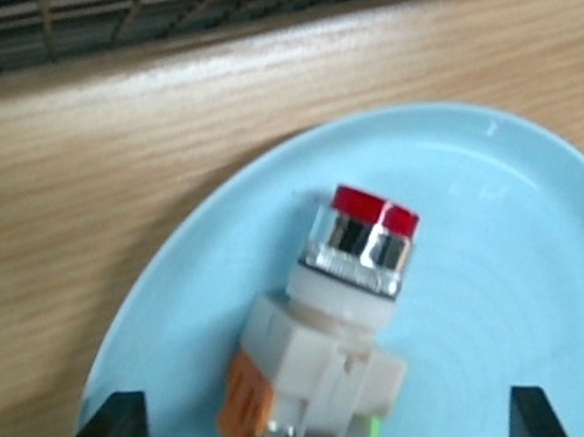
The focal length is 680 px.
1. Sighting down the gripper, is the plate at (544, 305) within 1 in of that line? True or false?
False
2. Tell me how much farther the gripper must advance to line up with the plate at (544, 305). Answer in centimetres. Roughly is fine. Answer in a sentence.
Looking down the gripper's axis, the fingertips are behind the plate at (544, 305) by 5 cm.
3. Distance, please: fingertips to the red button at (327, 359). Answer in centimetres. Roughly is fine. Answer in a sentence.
Measured at the fingertips, my distance to the red button at (327, 359) is 2 cm.
